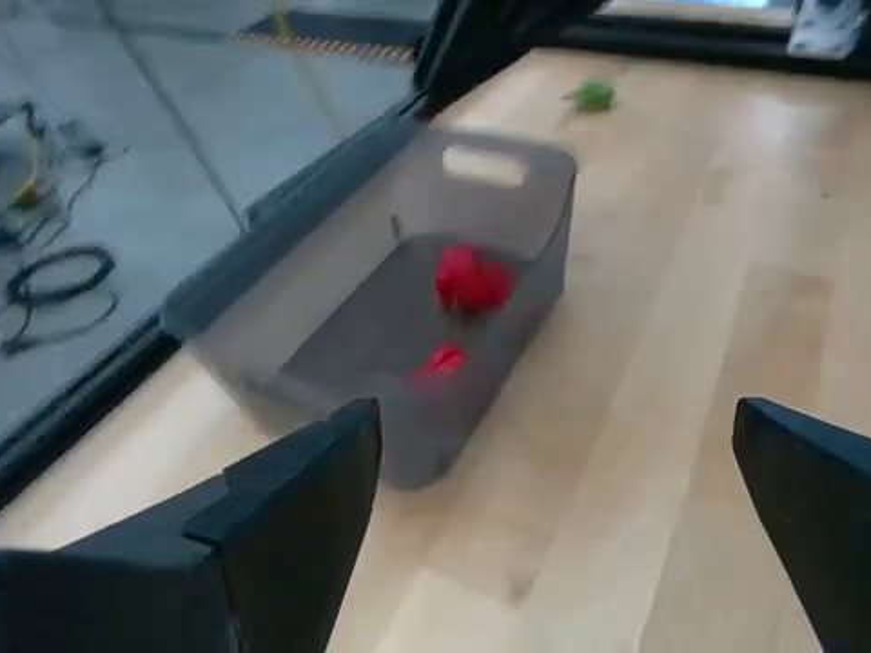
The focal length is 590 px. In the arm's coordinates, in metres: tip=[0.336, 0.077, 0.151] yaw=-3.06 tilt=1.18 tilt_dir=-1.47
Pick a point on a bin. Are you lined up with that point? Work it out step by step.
Bin: at (381, 298)
Where the gripper would land if it went straight down: below the picture
Error right in the picture ≈ -0.098 m
Error up in the picture ≈ 0.222 m
Picture right, in the arm's axes = (cos(yaw), sin(yaw)) = (cos(-3.06), sin(-3.06)) = (-0.997, -0.082)
Picture up, in the arm's axes = (-sin(yaw), cos(yaw)) = (0.082, -0.997)
Move = error right × picture right + error up × picture up = -0.098 × (-0.997, -0.082) + 0.222 × (0.082, -0.997) = (0.116, -0.213) m
New position = tip + move = (0.336, 0.077) + (0.116, -0.213) = (0.452, -0.136) m
Distance to move = √(0.116² + (-0.213)²) = 0.243 m
Lined up (within 0.02 m)? 0.243 ≥ 0.02, so no
